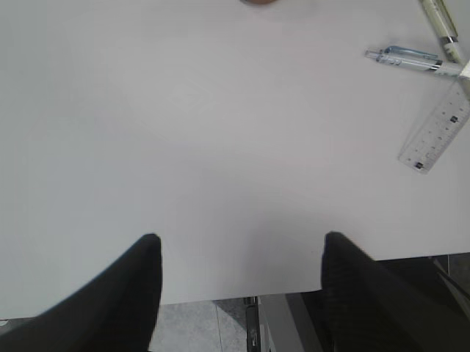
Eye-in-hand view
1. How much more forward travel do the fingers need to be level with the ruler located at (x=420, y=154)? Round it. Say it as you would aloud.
twenty-two centimetres
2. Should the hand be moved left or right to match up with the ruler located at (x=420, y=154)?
right
